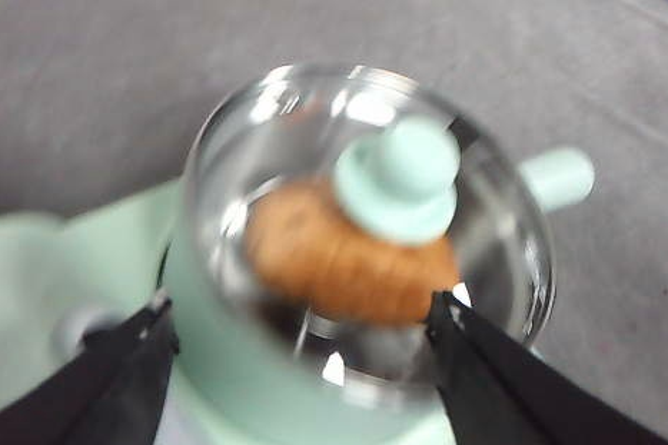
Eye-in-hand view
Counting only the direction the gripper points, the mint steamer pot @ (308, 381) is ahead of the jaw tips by 74 mm.
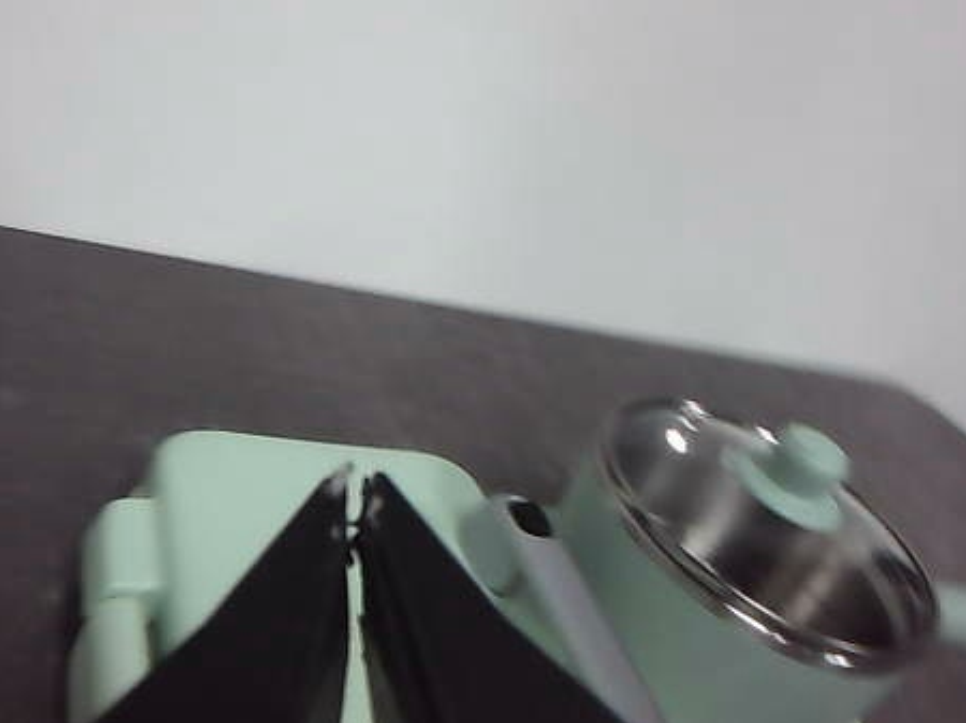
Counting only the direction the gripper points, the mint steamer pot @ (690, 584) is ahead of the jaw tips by 214 mm.
